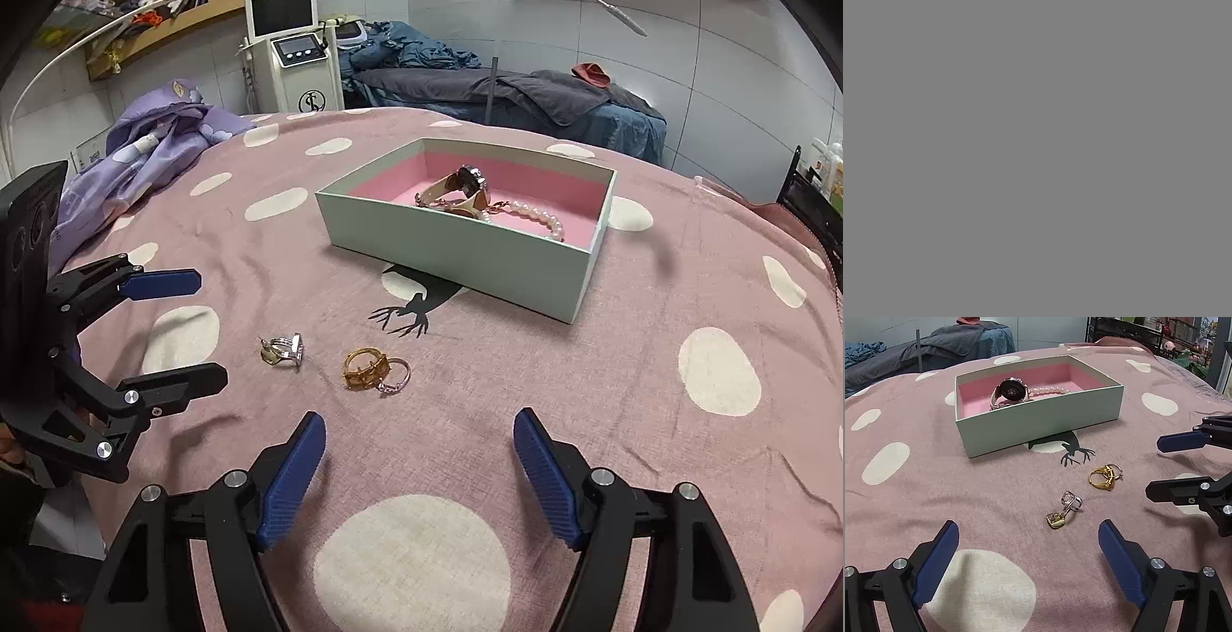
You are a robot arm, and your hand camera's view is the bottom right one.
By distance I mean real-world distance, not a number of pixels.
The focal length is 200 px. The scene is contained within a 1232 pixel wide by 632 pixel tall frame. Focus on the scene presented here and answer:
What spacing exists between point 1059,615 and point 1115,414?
0.23 m

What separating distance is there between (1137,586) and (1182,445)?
170 mm

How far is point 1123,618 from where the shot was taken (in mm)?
94

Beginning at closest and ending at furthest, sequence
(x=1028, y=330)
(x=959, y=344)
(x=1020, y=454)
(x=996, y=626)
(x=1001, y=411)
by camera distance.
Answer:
(x=996, y=626), (x=1001, y=411), (x=1020, y=454), (x=959, y=344), (x=1028, y=330)

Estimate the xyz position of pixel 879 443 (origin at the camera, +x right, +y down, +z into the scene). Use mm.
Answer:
(-221, -41, 216)

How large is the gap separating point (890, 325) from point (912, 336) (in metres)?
0.34

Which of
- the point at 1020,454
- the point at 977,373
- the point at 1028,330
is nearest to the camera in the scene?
the point at 1020,454

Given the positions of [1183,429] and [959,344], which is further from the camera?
[959,344]

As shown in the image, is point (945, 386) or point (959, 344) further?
point (959, 344)

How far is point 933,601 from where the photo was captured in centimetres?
9.6

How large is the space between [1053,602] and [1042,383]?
329mm

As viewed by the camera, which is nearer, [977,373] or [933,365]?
[977,373]

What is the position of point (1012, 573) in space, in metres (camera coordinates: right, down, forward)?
(-0.016, 0.063, 0.118)

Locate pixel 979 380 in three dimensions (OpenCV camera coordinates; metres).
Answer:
(-0.094, -0.151, 0.291)

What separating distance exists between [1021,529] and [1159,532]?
0.11 meters

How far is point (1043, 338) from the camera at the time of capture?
1.22 metres

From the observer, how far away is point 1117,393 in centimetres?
22.1

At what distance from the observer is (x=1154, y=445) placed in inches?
8.26

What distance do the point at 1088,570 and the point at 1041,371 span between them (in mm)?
311

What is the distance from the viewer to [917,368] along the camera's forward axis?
730 mm

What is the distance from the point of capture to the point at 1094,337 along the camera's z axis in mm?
789

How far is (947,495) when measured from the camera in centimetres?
16.6

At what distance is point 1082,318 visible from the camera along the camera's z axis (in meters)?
1.07
